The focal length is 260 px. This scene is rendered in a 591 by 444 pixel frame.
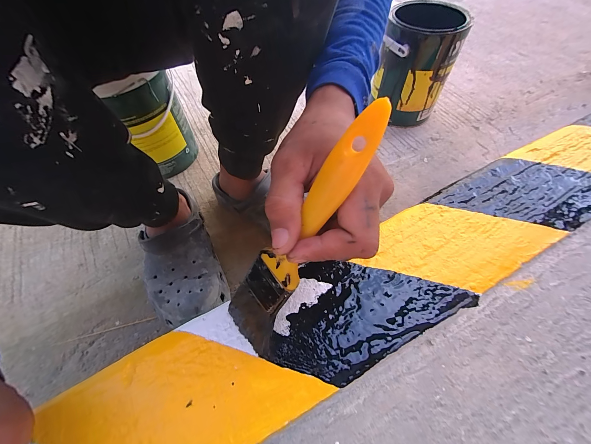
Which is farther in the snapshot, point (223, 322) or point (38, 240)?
point (38, 240)

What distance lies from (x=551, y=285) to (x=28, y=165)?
40.5 centimetres

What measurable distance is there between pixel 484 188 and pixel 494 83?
27.06 inches

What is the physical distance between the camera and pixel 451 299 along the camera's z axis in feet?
0.730

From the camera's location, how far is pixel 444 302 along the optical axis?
0.725ft

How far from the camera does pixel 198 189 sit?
557 mm

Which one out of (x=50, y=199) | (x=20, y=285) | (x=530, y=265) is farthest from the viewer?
(x=20, y=285)

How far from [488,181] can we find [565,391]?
20.4cm

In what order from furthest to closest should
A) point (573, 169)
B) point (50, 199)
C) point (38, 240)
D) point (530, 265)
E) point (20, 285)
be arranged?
point (38, 240) > point (20, 285) > point (573, 169) > point (530, 265) > point (50, 199)

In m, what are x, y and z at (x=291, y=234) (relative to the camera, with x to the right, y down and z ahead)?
(-0.003, 0.007, 0.150)

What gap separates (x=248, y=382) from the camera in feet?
0.634

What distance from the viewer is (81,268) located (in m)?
0.462

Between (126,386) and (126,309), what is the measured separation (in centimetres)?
27.1

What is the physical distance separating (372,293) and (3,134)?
267 mm

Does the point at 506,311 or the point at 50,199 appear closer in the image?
the point at 50,199

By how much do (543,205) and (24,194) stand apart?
45.0 cm

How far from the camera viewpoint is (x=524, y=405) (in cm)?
18.0

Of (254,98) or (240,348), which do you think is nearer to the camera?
(240,348)

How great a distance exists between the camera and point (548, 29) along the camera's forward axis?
0.931m

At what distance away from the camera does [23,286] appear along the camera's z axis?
1.471 ft

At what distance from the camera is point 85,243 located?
49.1cm

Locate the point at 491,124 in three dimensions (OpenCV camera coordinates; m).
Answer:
(0.495, -0.247, 0.645)

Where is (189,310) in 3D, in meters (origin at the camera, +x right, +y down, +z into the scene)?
(-0.151, 0.126, 0.364)
